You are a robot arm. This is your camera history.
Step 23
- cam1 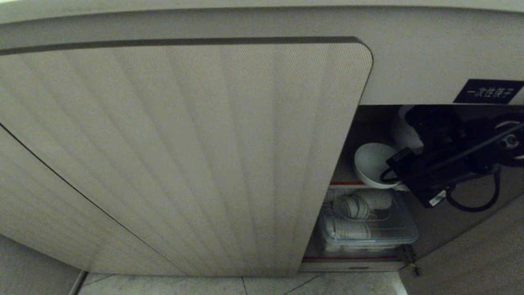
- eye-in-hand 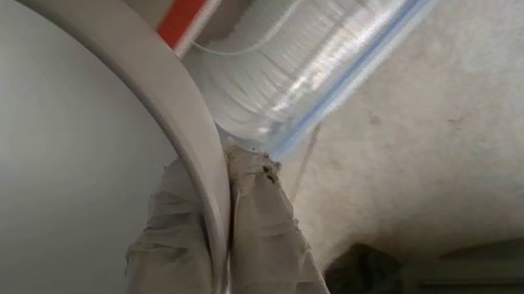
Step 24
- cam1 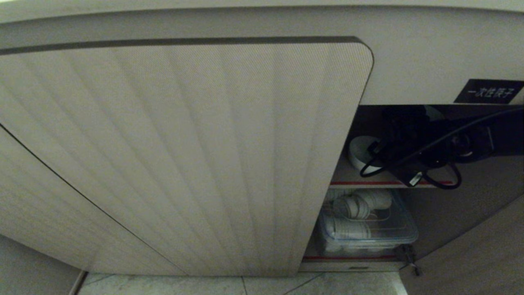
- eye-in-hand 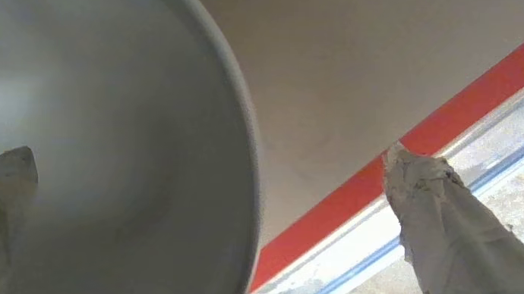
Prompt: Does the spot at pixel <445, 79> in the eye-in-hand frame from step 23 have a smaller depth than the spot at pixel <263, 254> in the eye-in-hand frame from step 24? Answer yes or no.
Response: No.

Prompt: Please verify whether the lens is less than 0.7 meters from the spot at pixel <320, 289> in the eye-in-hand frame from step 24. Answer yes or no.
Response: Yes.

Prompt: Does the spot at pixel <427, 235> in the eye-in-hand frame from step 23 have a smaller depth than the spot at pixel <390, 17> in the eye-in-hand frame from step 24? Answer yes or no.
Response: No.

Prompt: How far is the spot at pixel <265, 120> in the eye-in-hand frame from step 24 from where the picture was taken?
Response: About 0.159 meters.

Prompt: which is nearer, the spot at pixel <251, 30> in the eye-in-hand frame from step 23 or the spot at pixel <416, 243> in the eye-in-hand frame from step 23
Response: The spot at pixel <251, 30> in the eye-in-hand frame from step 23.

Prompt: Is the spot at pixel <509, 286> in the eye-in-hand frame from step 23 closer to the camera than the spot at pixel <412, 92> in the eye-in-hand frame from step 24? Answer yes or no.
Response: No.

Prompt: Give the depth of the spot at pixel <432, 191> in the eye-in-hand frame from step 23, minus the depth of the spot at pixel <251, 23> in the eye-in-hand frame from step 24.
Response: 0.540 meters.

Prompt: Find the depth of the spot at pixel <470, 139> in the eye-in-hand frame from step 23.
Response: About 0.666 meters.

